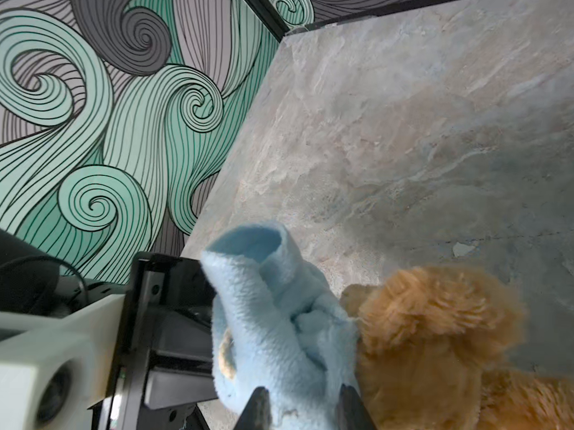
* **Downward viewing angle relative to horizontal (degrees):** 42°
